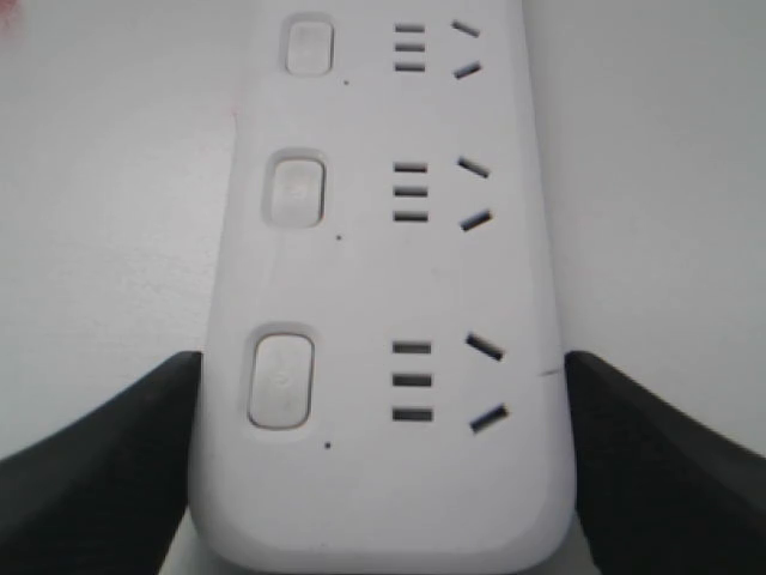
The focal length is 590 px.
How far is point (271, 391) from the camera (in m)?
0.11
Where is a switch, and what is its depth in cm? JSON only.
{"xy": [283, 368], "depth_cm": 11.2}
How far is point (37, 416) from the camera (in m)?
0.14
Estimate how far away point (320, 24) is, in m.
0.15
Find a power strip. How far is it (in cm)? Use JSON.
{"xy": [381, 431], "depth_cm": 10.7}
